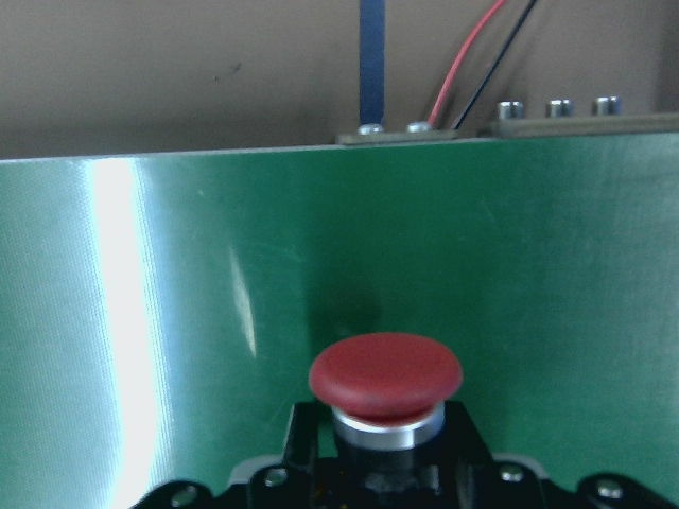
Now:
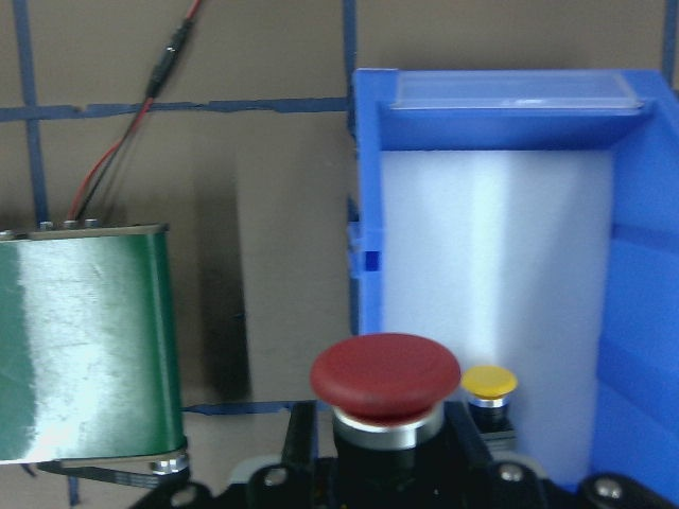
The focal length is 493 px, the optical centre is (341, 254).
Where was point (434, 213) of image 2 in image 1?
out of view
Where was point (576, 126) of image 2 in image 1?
out of view
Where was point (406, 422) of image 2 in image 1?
moved
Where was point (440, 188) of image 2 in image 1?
out of view
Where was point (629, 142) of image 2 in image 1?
out of view
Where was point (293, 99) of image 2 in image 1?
out of view
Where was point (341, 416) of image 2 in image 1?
moved
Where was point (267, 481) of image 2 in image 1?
on the gripper
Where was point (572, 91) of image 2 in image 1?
out of view
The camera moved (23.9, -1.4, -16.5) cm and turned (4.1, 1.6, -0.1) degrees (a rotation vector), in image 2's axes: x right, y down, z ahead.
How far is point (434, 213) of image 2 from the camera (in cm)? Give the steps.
Same point in image 1: out of view, so can't triangulate
Depth by eye: about 35.6 cm
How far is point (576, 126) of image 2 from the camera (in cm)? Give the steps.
Same point in image 1: out of view, so can't triangulate
Depth by eye: about 32.2 cm
